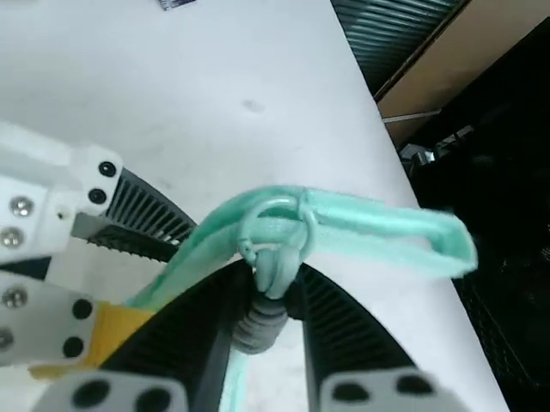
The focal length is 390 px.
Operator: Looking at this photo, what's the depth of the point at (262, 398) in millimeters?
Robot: 337 mm.
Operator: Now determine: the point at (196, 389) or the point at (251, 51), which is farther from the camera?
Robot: The point at (251, 51).
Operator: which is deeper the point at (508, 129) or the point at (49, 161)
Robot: The point at (508, 129).
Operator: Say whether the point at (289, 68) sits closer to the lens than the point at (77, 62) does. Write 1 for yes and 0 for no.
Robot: 0
